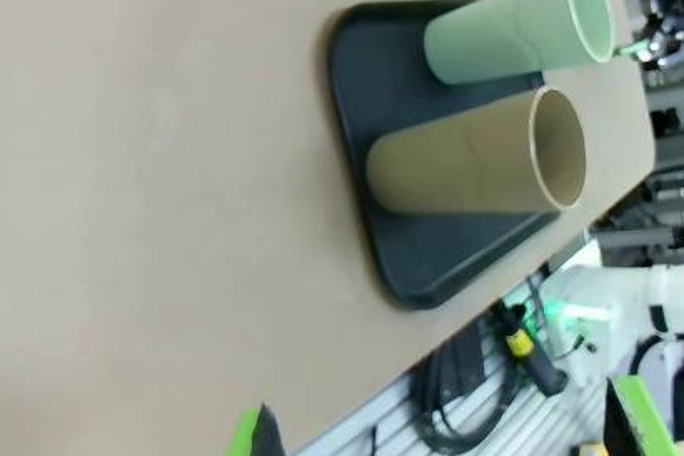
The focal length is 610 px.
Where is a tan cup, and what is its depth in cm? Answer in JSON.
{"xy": [509, 156], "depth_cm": 38.4}
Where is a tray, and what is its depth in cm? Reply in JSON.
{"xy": [384, 86], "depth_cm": 51.4}
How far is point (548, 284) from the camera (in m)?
0.984
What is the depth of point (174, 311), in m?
0.349
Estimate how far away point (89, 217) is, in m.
0.314
